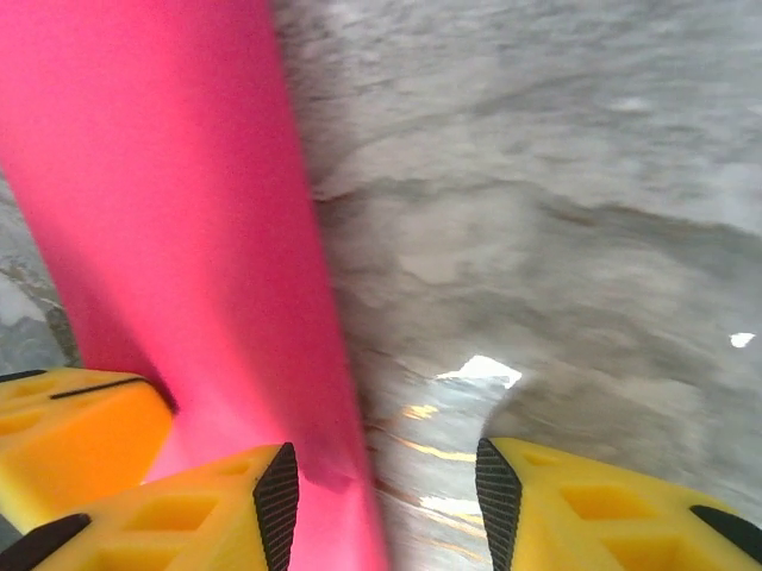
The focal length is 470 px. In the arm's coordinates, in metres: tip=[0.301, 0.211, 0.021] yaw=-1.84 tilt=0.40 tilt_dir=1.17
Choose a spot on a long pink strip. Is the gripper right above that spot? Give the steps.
Long pink strip: pixel (151, 161)
Where the gripper would land: (401, 436)
Error right in the picture ≈ -0.052 m
Error up in the picture ≈ 0.057 m
Picture right, in the arm's axes = (cos(yaw), sin(yaw)) = (cos(-1.84), sin(-1.84)) = (-0.266, -0.964)
Picture up, in the arm's axes = (-sin(yaw), cos(yaw)) = (0.964, -0.266)
Move = error right · picture right + error up · picture up = -0.052 · (-0.266, -0.964) + 0.057 · (0.964, -0.266) = (0.069, 0.035) m
Target = tip + move = (0.301, 0.211) + (0.069, 0.035) = (0.370, 0.246) m
Length of the move = √(0.069² + 0.035²) = 0.077 m
Lined up (within 0.02 m)? 0.077 ≥ 0.02, so no
